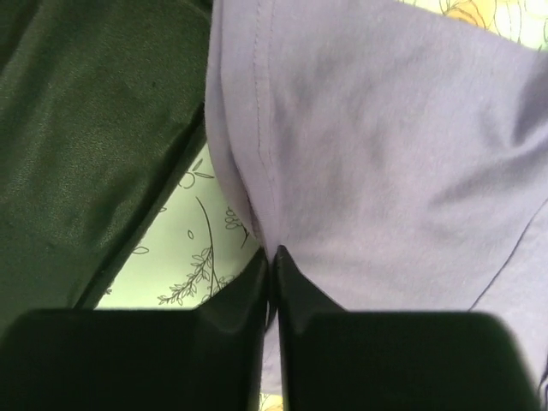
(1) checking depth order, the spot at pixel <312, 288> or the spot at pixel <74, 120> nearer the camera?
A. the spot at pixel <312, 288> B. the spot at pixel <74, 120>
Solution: A. the spot at pixel <312, 288>
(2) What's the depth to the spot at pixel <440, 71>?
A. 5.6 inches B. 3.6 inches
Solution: A. 5.6 inches
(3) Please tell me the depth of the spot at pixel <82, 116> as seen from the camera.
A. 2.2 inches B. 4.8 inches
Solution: B. 4.8 inches
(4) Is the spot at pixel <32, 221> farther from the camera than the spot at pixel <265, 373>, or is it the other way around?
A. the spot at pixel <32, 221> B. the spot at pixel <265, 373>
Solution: B. the spot at pixel <265, 373>
